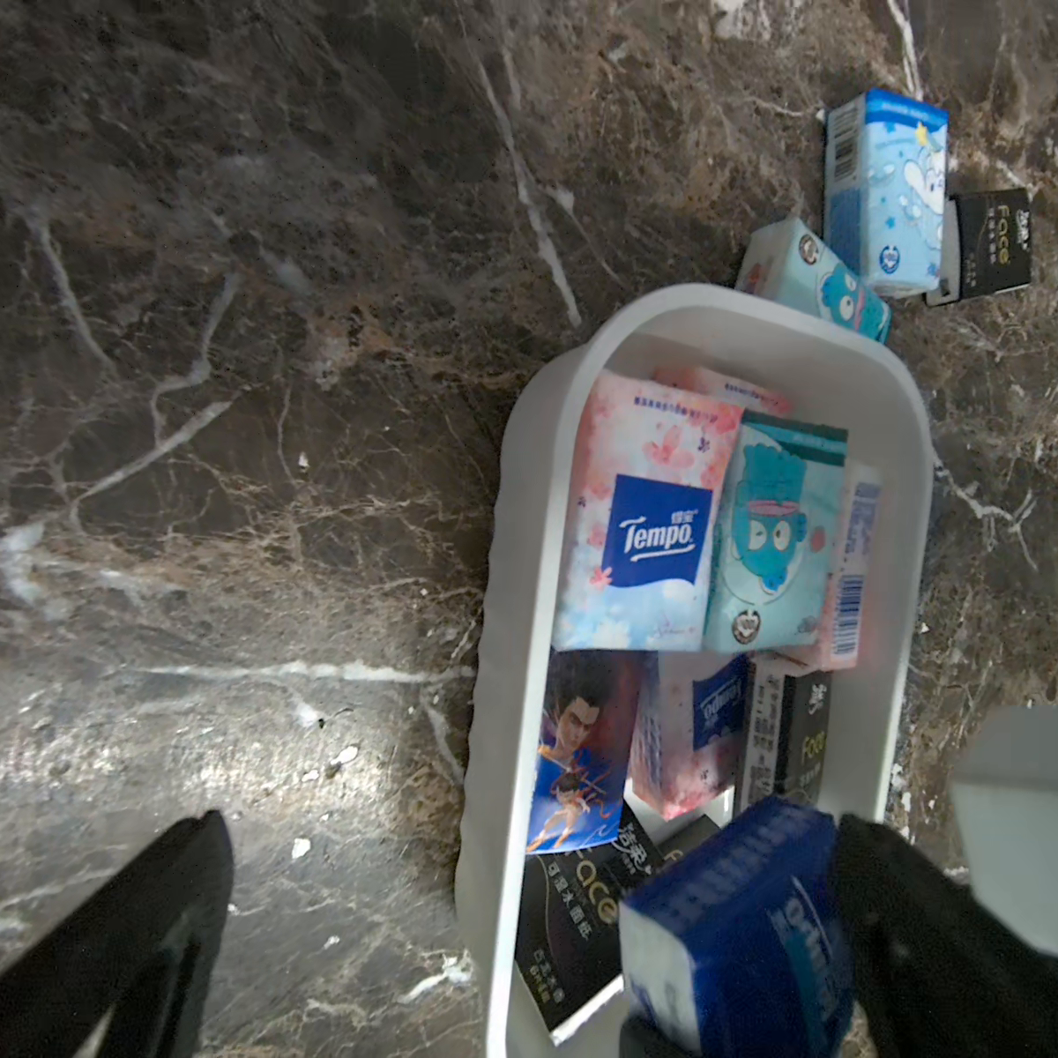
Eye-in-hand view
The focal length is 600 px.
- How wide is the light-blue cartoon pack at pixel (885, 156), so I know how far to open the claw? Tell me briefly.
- I'd say 0.054 meters.
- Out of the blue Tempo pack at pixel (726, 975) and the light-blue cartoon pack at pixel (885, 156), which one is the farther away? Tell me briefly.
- The light-blue cartoon pack is the more distant one.
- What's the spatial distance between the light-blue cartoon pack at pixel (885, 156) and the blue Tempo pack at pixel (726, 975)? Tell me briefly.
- About 0.283 meters, straight-line.
